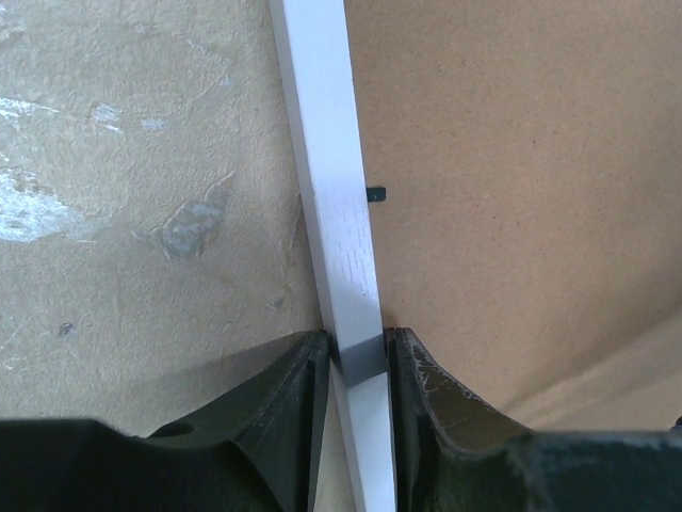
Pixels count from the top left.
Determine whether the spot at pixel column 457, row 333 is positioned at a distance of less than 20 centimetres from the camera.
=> Yes
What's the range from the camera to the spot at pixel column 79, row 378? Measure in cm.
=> It's 13 centimetres away.
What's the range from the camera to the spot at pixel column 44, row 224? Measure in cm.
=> About 12 centimetres from the camera.
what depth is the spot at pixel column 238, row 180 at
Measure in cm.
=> I'd say 13 centimetres.
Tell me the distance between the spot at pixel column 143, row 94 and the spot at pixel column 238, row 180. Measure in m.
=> 0.03 metres
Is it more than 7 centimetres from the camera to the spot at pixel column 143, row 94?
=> Yes
